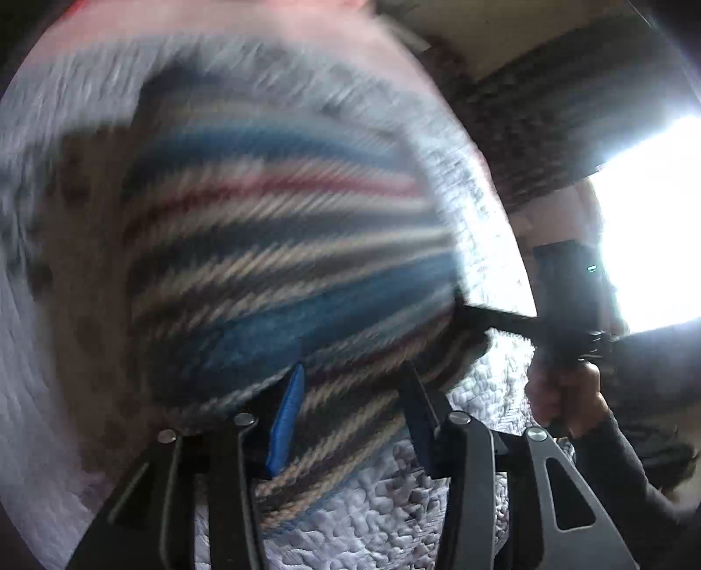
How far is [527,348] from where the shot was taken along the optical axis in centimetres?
43.2

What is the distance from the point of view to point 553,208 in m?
1.57

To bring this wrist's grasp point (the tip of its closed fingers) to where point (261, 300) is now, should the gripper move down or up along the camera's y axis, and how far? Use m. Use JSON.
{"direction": "up", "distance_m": 0.033}

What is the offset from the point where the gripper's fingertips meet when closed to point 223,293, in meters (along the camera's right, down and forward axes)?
(-0.068, -0.037, 0.002)

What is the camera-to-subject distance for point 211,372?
121 mm

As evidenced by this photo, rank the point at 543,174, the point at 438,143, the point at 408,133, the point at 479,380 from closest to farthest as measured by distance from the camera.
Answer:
the point at 479,380 → the point at 408,133 → the point at 438,143 → the point at 543,174

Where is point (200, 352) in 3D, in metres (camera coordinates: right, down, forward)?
(-0.077, 0.028, 0.119)

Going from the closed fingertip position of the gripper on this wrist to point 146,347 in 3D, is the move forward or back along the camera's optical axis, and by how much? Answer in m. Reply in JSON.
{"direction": "back", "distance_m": 0.029}

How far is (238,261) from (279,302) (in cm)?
3.4

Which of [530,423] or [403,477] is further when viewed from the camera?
[530,423]

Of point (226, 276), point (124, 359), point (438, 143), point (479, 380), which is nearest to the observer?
point (124, 359)

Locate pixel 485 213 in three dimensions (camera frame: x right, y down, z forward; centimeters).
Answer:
(24.8, -15.5, 43.1)

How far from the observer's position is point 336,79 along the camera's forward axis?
258mm

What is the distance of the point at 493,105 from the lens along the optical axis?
1592 mm

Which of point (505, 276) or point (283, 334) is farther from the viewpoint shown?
point (505, 276)

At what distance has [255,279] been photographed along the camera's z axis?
0.14 meters

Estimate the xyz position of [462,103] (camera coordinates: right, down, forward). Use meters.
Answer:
(0.988, -1.706, 1.743)

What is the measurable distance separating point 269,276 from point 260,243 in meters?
0.02

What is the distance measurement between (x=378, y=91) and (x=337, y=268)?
1.062 ft

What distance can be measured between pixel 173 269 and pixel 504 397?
1.364 feet

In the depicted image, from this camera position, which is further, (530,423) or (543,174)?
(543,174)

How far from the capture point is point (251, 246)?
146mm

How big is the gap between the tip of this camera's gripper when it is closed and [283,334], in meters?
0.04

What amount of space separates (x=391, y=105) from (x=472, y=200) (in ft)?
0.68

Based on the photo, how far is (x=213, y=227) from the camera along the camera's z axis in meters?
0.13

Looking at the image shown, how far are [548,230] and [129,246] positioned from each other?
2.38 m

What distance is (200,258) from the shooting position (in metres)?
0.13
